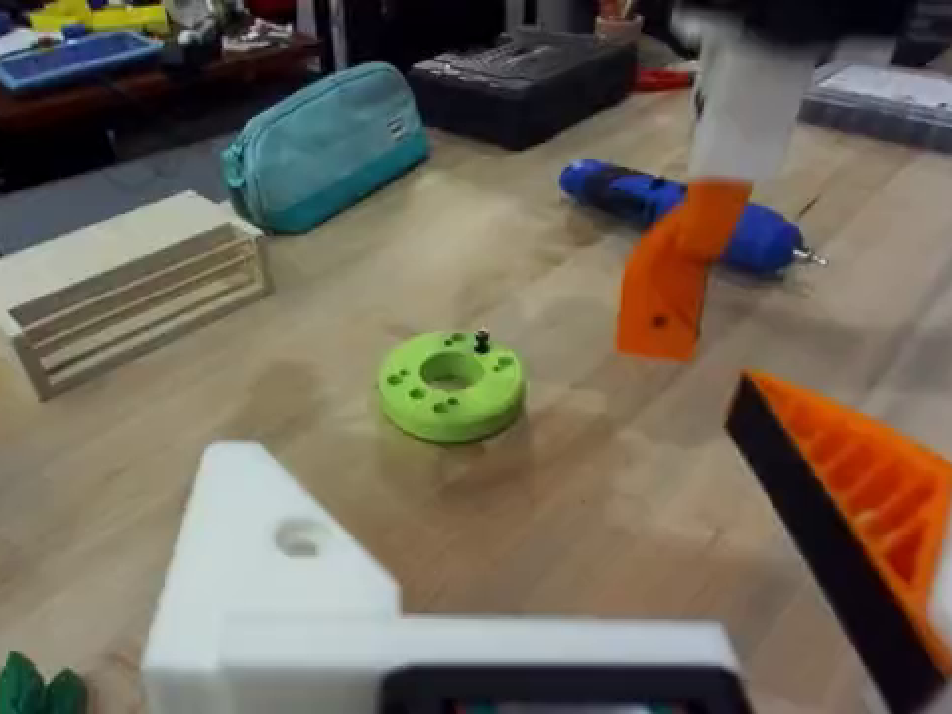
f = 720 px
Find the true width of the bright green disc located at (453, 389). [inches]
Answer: Maybe 3.3 in.
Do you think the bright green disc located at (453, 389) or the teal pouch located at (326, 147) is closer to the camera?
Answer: Pretty sure it's the bright green disc.
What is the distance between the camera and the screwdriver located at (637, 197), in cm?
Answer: Around 58.3 cm.
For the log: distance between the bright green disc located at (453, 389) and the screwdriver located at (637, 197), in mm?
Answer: Roughly 256 mm in a straight line.
